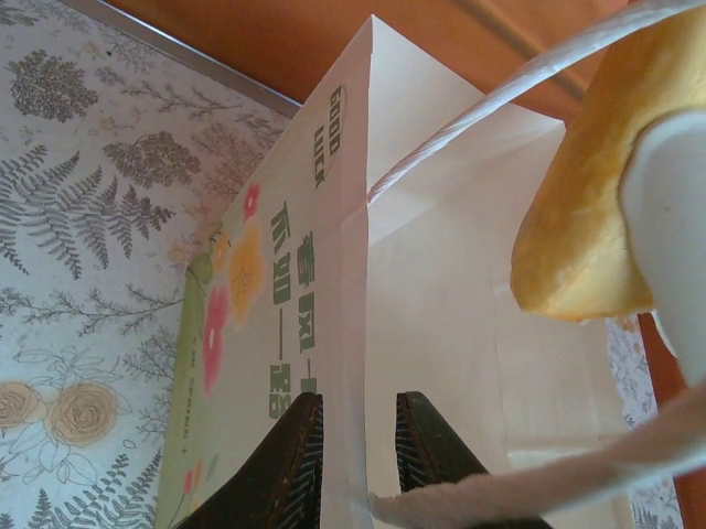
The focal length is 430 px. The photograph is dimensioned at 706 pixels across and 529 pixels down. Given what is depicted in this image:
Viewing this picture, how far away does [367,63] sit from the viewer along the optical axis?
135 millimetres

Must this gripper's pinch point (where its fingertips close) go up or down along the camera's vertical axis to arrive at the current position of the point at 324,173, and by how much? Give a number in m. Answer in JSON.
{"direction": "up", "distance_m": 0.064}

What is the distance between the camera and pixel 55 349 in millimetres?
282

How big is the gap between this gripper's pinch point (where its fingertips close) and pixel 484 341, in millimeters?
121

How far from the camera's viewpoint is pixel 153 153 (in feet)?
1.189

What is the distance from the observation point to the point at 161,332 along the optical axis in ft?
1.056

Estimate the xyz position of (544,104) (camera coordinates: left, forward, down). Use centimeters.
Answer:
(-21.8, 48.9, -18.2)

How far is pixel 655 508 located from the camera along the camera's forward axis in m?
0.613

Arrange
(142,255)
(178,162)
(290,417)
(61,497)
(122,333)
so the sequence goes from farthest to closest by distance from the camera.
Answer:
(178,162)
(142,255)
(122,333)
(61,497)
(290,417)

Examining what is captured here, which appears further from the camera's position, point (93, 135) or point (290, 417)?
point (93, 135)

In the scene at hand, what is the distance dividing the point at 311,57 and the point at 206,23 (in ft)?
0.349

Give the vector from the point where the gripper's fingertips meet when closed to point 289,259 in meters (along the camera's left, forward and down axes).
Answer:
(0.026, 0.066, -0.034)

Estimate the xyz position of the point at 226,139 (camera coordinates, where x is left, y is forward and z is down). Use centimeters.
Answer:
(12.0, 40.8, -11.8)

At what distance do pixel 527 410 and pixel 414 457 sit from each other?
0.392ft

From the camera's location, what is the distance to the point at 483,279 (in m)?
0.211

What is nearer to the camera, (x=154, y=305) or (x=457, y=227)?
(x=457, y=227)

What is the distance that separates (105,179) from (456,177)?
0.273 meters

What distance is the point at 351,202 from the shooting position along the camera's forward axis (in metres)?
0.129

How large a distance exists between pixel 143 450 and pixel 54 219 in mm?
175

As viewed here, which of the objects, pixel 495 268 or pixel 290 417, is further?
pixel 495 268

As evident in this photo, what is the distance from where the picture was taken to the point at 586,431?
0.160 m

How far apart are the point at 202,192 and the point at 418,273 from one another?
0.229 metres

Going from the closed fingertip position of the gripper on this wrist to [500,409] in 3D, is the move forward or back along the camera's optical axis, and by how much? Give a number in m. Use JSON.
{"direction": "forward", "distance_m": 0.088}

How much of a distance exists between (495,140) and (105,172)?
0.969 ft

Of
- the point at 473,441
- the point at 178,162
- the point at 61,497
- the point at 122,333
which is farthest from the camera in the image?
the point at 178,162

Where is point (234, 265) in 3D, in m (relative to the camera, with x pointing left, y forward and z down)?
(0.063, 0.229, 0.001)

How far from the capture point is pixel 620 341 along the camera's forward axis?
0.711m
